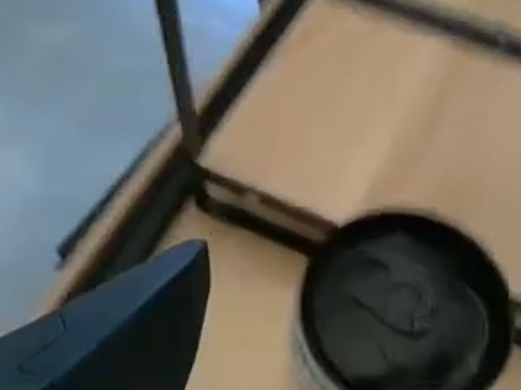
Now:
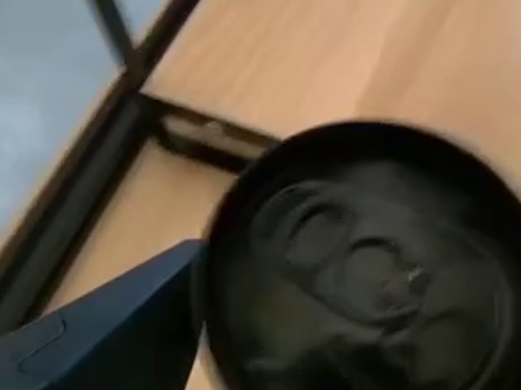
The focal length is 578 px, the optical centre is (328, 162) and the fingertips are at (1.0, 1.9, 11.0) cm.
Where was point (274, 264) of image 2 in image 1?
[347, 292]
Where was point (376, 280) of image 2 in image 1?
[407, 307]
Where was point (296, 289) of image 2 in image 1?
[361, 308]
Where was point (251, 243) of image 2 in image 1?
[332, 279]
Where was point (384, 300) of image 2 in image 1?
[411, 320]
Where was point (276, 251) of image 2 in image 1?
[348, 285]
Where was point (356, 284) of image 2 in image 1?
[395, 308]
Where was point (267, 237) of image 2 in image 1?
[342, 276]
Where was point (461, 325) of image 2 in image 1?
[456, 339]
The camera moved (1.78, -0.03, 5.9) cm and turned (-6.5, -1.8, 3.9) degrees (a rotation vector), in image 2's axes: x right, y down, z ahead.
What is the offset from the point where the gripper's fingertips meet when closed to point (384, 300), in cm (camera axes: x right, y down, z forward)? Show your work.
In image 1: (411, 320)
Lens distortion: small
Corrected for the turn = (411, 320) rotated by (6.5, 1.8, -3.9) degrees = (436, 246)
Parallax in y = 246 - 300 = -54 px
Pixels from centre = 246 - 162 = 84 px
Depth = (focal length * move down - pixels from centre * move ahead) / parallax = (578 * (-0.03) - 84 * 5.9) / (-54) = (-17.34 - 495.6) / (-54) = -512.94 / (-54) = 9.5 cm
Right of the camera = (x - centre x) * depth / focal length = (384 - 328) * 9.5 / 578 = 0.9 cm
Down from the camera = (y - centre y) * depth / focal length = (300 - 162) * 9.5 / 578 = 2.3 cm
Offset = (right, down, depth) - fingertips = (0.9, 2.3, 9.5) - (1.0, 1.9, 11.0) = (-0.1, 0.4, -1.5) cm
Is that point where the fingertips would close? yes
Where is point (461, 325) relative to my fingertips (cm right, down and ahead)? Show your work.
In image 1: (456, 339)
Lens distortion: small
Corrected for the turn = (456, 339) rotated by (6.5, 1.8, -3.9) degrees = (481, 261)
Parallax in y = 261 - 325 = -64 px
Pixels from centre = 261 - 162 = 99 px
Depth = (focal length * move down - pixels from centre * move ahead) / parallax = (578 * (-0.03) - 99 * 5.9) / (-64) = (-17.34 - 584.1) / (-64) = -601.44 / (-64) = 9.4 cm
Right of the camera = (x - centre x) * depth / focal length = (461 - 328) * 9.4 / 578 = 2.2 cm
Down from the camera = (y - centre y) * depth / focal length = (325 - 162) * 9.4 / 578 = 2.7 cm
Offset = (right, down, depth) - fingertips = (2.2, 2.7, 9.4) - (1.0, 1.9, 11.0) = (1.2, 0.8, -1.6) cm
Is that point where the fingertips would close? yes
